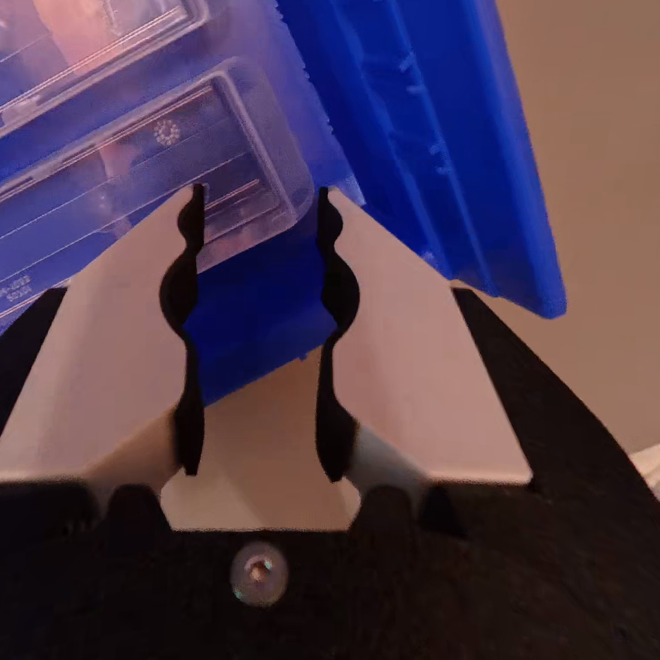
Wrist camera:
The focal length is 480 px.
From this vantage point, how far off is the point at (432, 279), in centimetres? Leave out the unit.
10.1
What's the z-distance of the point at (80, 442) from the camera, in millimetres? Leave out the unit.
66
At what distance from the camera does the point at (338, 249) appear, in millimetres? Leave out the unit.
106
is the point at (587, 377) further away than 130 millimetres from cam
Yep.
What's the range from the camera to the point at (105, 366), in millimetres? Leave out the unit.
76
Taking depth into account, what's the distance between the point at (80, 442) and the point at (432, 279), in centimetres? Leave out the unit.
7.0
